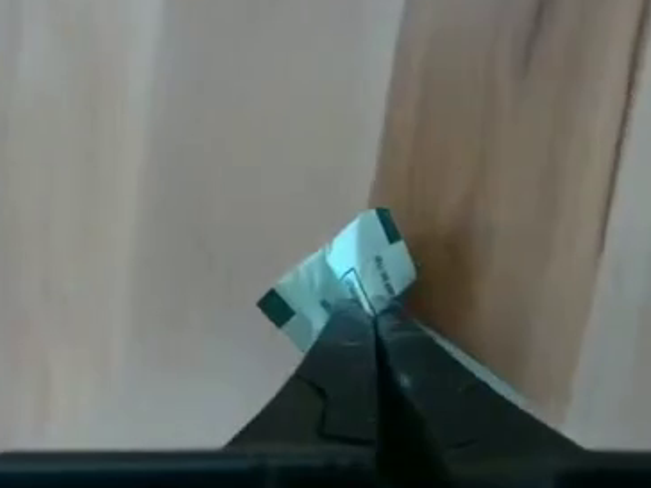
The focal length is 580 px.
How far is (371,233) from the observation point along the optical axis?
103mm

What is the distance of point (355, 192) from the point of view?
0.107 metres

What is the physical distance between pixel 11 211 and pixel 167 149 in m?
0.033

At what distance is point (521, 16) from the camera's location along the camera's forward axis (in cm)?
10.2

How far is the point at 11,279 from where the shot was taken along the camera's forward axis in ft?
0.368

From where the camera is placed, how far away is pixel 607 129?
0.340ft

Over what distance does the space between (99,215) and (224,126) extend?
3.0 cm

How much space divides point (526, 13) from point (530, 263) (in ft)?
0.147

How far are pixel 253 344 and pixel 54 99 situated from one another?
0.059 m

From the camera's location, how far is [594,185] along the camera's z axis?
105 millimetres

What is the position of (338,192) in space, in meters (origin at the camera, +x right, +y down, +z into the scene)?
(0.002, -0.010, 0.107)

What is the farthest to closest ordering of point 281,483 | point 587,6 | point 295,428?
point 587,6, point 295,428, point 281,483

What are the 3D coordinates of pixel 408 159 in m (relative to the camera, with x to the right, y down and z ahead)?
(0.015, -0.015, 0.106)

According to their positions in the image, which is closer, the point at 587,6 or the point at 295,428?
the point at 295,428

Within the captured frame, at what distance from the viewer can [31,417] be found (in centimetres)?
11.6

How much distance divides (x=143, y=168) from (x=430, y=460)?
0.238 feet

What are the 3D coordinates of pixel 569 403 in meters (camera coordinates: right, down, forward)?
(0.047, 0.030, 0.111)

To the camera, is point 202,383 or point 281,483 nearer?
point 281,483

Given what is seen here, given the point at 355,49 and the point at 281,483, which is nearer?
the point at 281,483

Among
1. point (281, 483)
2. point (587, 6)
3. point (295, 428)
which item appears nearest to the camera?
point (281, 483)

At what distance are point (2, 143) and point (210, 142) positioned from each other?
0.131 ft

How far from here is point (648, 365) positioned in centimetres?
10.9

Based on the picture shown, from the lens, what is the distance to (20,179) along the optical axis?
0.109m
